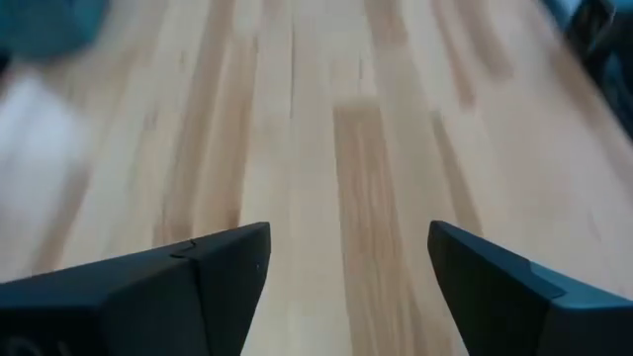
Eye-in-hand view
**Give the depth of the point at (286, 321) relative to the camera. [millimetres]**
approx. 232 mm

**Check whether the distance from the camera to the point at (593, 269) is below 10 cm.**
no

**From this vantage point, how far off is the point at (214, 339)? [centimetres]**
approx. 6.6 cm

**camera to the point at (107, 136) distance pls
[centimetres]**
approx. 35.4 cm

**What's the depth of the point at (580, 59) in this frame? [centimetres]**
approx. 29.6 cm

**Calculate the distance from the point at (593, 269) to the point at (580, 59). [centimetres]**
approx. 20.0 cm

